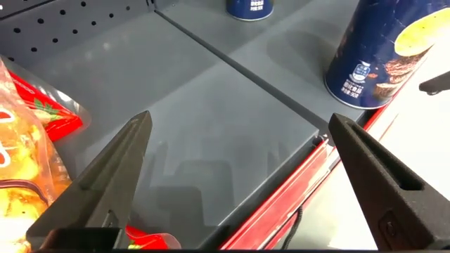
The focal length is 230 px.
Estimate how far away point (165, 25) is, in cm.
31.1
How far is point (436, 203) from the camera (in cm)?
7.6
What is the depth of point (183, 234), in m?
0.167
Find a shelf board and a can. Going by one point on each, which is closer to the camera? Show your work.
Shelf board: at (230, 144), depth ≈ 21.0 cm
Can: at (396, 28), depth ≈ 16.7 cm
Depths: 16.7 < 21.0
Closer: can
